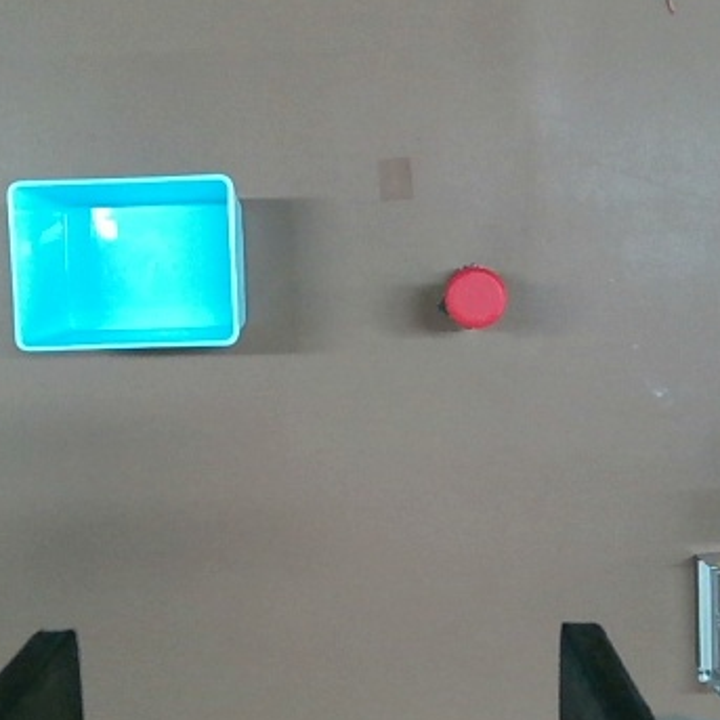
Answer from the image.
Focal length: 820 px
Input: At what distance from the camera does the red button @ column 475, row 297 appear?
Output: About 20.1 in.
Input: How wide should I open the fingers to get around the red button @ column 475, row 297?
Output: About 1.5 in.
